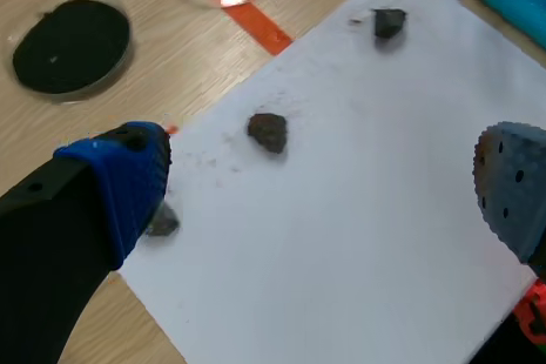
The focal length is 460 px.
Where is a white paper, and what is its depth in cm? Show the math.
Pixel: (395, 238)
Edges: (214, 105), (497, 327)
Span in the image = √((497 − 214)² + (327 − 105)²) = 360 px
Real span ≈ 21.3 cm
Distance from the camera = focal length × real span ÷ span in the image = 460 × 21.3 ÷ 360 = 27.2 cm
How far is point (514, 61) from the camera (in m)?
0.322
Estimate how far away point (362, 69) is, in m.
0.317
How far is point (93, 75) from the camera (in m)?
0.307
